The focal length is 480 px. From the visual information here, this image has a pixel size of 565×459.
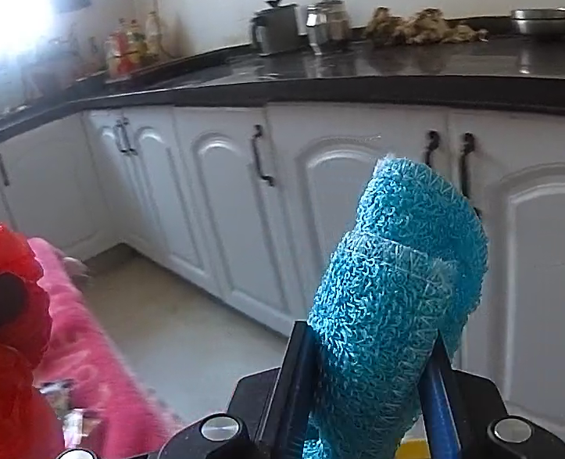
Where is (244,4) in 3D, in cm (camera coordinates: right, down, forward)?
(-16.5, -83.3, 165.3)

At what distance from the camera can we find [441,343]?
0.357 ft

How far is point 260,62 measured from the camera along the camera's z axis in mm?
1238

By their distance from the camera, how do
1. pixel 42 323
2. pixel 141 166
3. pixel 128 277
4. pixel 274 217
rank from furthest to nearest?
pixel 128 277, pixel 141 166, pixel 274 217, pixel 42 323

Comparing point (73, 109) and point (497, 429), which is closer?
point (497, 429)

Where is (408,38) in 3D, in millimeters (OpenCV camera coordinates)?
(274, -433, 998)

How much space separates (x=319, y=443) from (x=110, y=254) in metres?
2.037

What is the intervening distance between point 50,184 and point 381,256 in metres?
1.922

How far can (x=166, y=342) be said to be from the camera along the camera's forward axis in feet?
4.805

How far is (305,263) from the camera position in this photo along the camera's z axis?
3.295ft

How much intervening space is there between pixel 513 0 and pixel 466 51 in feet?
1.138

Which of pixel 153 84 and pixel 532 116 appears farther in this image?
pixel 153 84

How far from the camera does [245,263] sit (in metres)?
1.211

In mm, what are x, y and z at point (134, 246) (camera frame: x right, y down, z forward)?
(-618, 72, 1932)

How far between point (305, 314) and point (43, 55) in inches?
73.64

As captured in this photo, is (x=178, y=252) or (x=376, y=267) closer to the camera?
(x=376, y=267)

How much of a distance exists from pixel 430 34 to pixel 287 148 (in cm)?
43.3

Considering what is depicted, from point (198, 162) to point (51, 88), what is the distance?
1400 millimetres

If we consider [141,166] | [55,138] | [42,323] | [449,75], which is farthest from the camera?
[55,138]

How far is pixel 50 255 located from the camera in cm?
77.0

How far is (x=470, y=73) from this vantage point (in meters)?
0.537

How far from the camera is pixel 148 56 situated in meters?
2.059

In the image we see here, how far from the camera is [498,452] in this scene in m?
0.068
